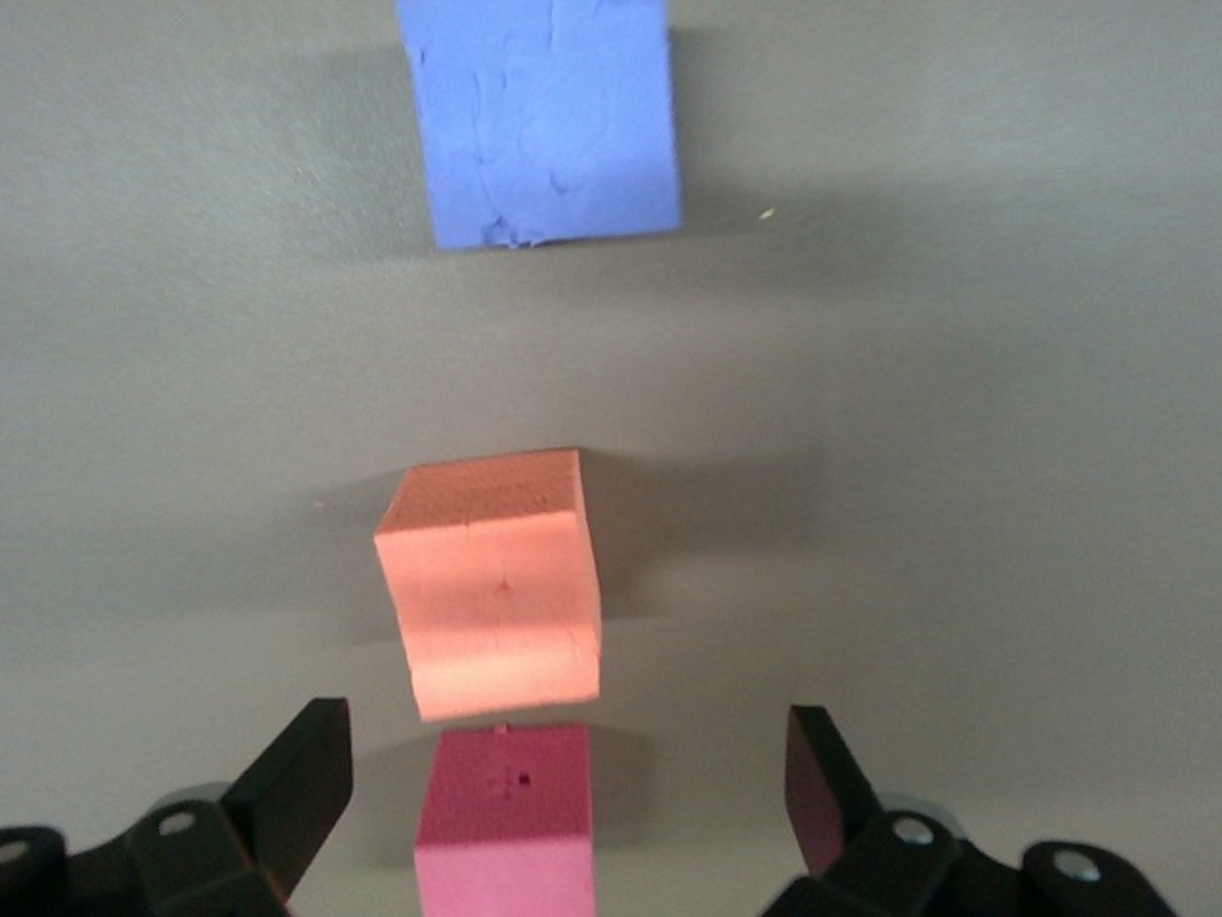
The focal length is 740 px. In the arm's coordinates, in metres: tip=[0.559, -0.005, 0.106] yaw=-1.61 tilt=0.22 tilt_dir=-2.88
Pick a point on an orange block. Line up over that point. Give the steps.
Orange block: at (495, 574)
Where the gripper would land: (569, 617)
Offset right in the image ≈ -0.022 m
Offset up in the image ≈ 0.015 m
Image right, in the arm's axes = (cos(yaw), sin(yaw)) = (cos(-1.61), sin(-1.61)) = (-0.039, -0.999)
Image up, in the arm's axes = (-sin(yaw), cos(yaw)) = (0.999, -0.039)
Move = offset right × image right + offset up × image up = -0.022 × (-0.039, -0.999) + 0.015 × (0.999, -0.039) = (0.016, 0.021) m
Target = tip + move = (0.559, -0.005) + (0.016, 0.021) = (0.575, 0.016) m
Length of the move = √(0.016² + 0.021²) = 0.026 m
Lined up before moving (within 0.02 m)? 0.026 ≥ 0.02, so no
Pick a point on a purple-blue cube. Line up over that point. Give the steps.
Purple-blue cube: at (541, 119)
Where the gripper would land: (569, 617)
Offset right in the image ≈ -0.002 m
Offset up in the image ≈ 0.135 m
Image right, in the arm's axes = (cos(yaw), sin(yaw)) = (cos(-1.61), sin(-1.61)) = (-0.039, -0.999)
Image up, in the arm's axes = (-sin(yaw), cos(yaw)) = (0.999, -0.039)
Move = offset right × image right + offset up × image up = -0.002 × (-0.039, -0.999) + 0.135 × (0.999, -0.039) = (0.135, -0.003) m
Target = tip + move = (0.559, -0.005) + (0.135, -0.003) = (0.694, -0.008) m
Length of the move = √(0.135² + (-0.003)²) = 0.135 m
Lined up before moving (within 0.02 m)? 0.135 ≥ 0.02, so no
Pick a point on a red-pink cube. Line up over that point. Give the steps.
Red-pink cube: at (506, 822)
Where the gripper would land: (569, 617)
Offset right in the image ≈ -0.025 m
Offset up in the image ≈ -0.086 m
Image right, in the arm's axes = (cos(yaw), sin(yaw)) = (cos(-1.61), sin(-1.61)) = (-0.039, -0.999)
Image up, in the arm's axes = (-sin(yaw), cos(yaw)) = (0.999, -0.039)
Move = offset right × image right + offset up × image up = -0.025 × (-0.039, -0.999) + (-0.086) × (0.999, -0.039) = (-0.085, 0.028) m
Target = tip + move = (0.559, -0.005) + (-0.085, 0.028) = (0.474, 0.023) m
Length of the move = √((-0.085)² + 0.028²) = 0.089 m
Lined up before moving (within 0.02 m)? 0.089 ≥ 0.02, so no
